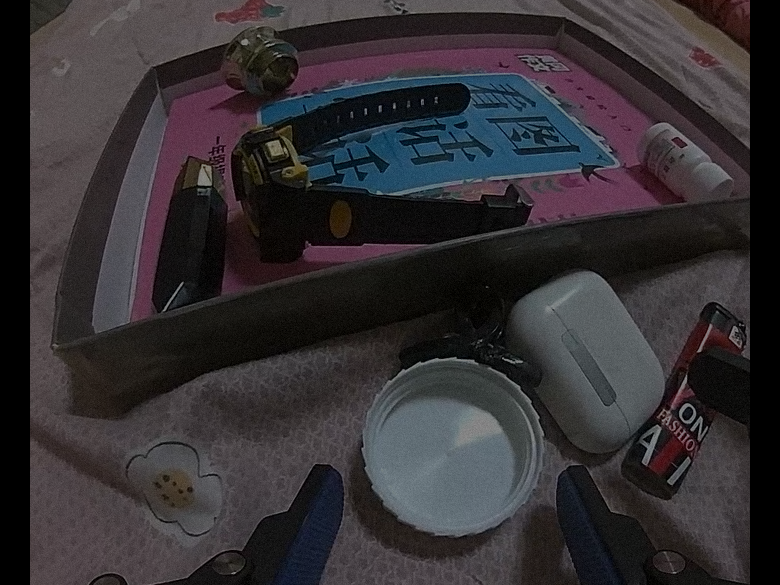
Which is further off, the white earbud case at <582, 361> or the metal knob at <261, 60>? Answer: I'd go with the metal knob.
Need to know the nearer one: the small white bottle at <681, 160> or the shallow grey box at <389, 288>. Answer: the shallow grey box
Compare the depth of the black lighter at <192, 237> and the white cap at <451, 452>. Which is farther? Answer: Probably the black lighter.
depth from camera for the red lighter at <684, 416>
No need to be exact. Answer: The red lighter at <684, 416> sits about 5 inches away.
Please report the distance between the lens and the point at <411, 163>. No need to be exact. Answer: 8 inches, roughly.
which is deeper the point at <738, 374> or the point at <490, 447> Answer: The point at <490, 447>.
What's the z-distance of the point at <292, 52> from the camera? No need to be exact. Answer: 9 inches, roughly.
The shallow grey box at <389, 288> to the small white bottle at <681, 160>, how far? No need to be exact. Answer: Roughly 6 inches.
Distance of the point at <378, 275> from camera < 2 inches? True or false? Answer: false
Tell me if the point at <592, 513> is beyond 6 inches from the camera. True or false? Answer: false
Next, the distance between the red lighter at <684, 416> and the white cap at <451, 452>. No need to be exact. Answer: Somewhere around 3 inches.
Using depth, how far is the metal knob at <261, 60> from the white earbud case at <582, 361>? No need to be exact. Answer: About 9 inches, straight-line.
